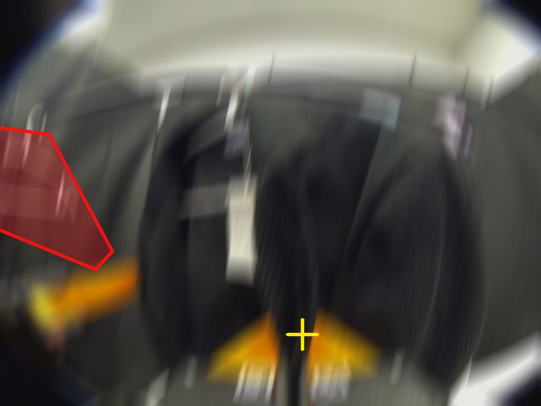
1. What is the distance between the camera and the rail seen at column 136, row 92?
It's 24.5 cm away.
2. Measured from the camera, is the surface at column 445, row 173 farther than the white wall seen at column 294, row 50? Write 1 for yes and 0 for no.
0
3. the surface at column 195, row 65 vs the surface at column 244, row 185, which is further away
The surface at column 195, row 65 is further.
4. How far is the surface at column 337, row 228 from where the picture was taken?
Maybe 14.5 cm.
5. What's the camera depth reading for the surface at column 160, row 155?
The depth is 25.5 cm.
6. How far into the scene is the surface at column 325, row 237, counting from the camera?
Somewhere near 15.0 cm.
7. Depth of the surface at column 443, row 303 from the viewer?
It's roughly 8.6 cm from the lens.
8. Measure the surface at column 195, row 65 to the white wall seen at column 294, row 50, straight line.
Approximately 69.9 cm.
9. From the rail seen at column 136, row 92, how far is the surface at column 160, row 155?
It's about 13.9 cm.
